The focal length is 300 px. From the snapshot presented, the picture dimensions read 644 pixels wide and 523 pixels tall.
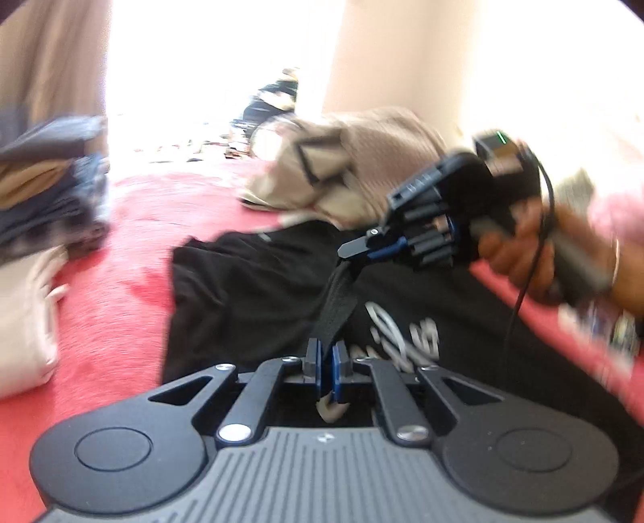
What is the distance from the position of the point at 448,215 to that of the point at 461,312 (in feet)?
0.429

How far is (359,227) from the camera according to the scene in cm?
47.6

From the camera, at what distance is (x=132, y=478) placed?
3.8cm

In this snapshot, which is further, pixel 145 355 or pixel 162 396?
pixel 145 355

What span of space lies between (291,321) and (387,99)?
1.995 m

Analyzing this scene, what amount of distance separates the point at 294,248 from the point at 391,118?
37.7cm

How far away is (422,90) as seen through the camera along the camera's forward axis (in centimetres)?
179.8

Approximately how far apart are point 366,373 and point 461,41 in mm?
2210

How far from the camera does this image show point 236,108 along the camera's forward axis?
6.761 ft

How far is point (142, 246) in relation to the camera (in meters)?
0.336

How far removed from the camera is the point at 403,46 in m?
1.576

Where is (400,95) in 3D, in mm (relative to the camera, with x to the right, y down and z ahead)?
(530, -1233, 1791)

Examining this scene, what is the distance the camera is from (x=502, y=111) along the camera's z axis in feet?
4.377

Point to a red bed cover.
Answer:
(133, 258)

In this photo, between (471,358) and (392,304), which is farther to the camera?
(392,304)

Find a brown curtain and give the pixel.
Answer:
[44, 60]

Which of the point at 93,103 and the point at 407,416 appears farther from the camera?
the point at 93,103

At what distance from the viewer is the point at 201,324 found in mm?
230

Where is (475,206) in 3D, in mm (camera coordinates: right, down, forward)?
(118, -51, 209)
